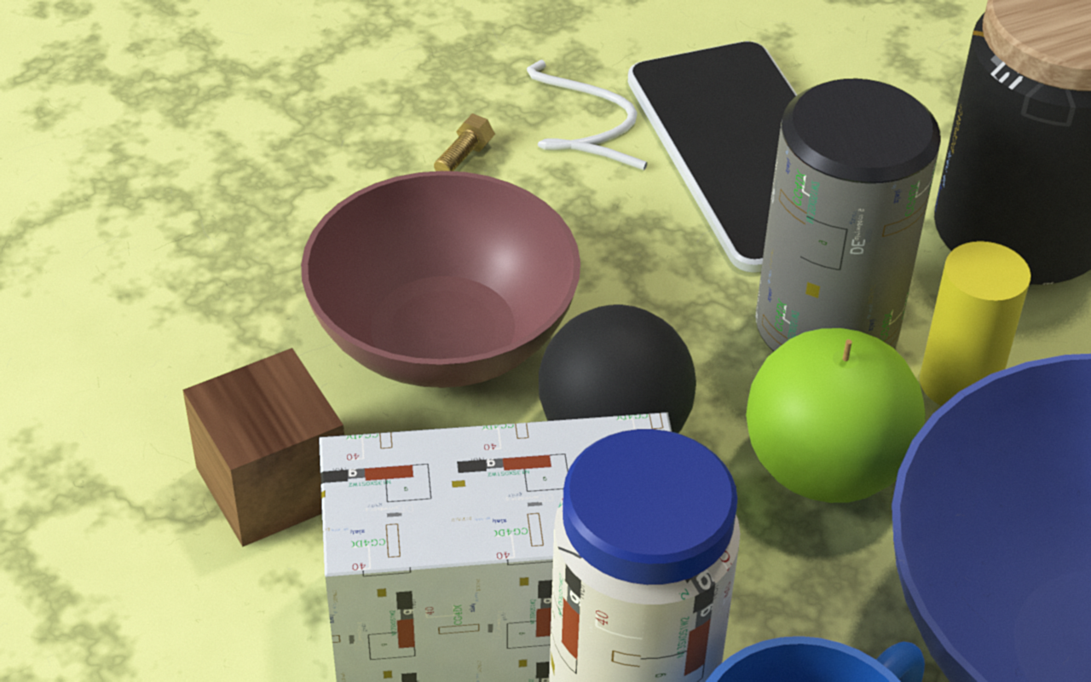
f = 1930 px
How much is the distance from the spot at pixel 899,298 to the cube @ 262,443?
28.4cm
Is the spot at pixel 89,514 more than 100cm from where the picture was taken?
No
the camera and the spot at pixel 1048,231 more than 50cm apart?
Yes
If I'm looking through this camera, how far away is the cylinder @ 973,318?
81.4cm
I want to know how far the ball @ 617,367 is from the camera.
78.5cm
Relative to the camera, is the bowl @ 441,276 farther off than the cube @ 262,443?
Yes
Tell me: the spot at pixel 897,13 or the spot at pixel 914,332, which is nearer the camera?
The spot at pixel 914,332
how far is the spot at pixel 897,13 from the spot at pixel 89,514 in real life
52.2cm
